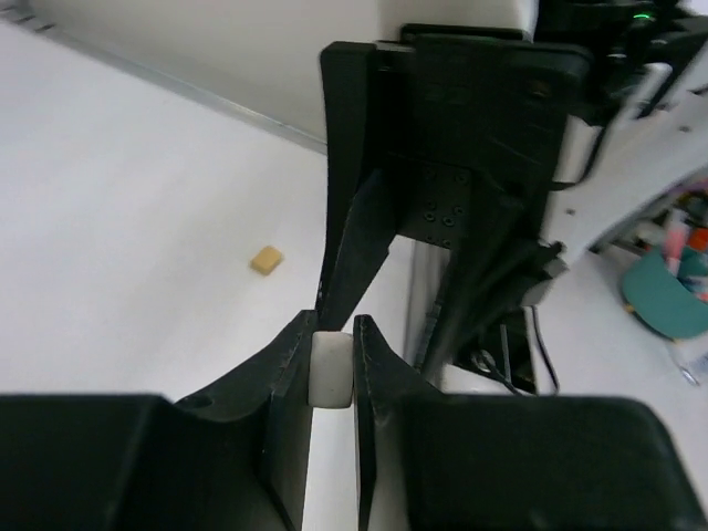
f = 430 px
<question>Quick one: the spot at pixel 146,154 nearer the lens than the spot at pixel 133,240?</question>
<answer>no</answer>
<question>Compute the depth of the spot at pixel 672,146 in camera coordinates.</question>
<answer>15.5 inches</answer>
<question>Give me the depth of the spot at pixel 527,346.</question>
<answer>22.2 inches</answer>
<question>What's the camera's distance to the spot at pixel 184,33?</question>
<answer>27.0 inches</answer>
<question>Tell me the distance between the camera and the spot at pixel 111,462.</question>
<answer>1.3 inches</answer>
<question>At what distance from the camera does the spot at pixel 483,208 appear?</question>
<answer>6.3 inches</answer>
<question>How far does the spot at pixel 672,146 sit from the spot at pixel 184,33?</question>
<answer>27.1 inches</answer>
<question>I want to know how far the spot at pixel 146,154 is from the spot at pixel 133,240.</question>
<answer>5.8 inches</answer>
